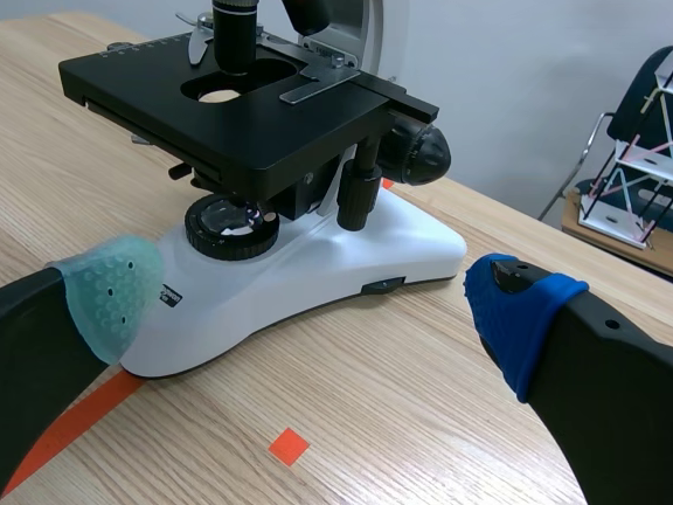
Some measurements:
Between the spot at (599, 53) and the spot at (28, 463), the greater distance from the camera belongs to the spot at (599, 53).
A straight line from the spot at (158, 193) to the spot at (599, 53) would be 127 cm long.
The spot at (451, 168) lies at roughly 150 cm from the camera.
